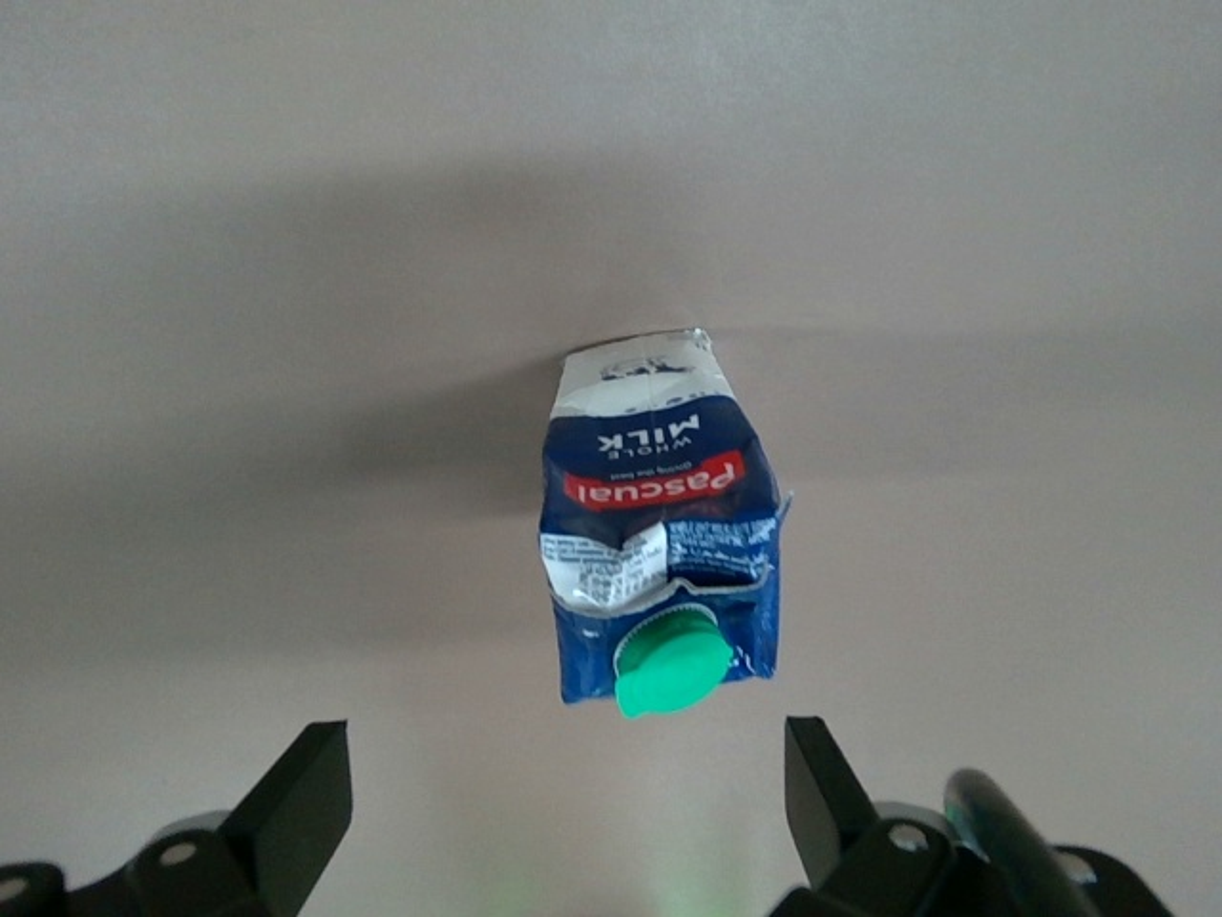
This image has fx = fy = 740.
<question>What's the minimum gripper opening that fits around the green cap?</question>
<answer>32 mm</answer>
